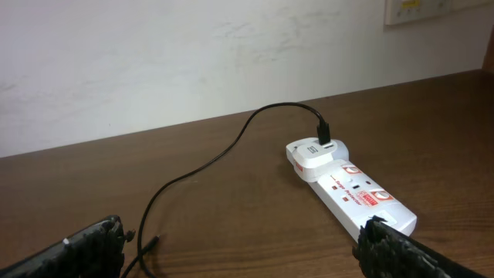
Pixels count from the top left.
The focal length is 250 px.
Compared with the jaws, the white adapter at [312, 155] is off to the right.
Depth-wise, along the approach, the white adapter at [312, 155] lies in front of the fingers by 8.4 in.
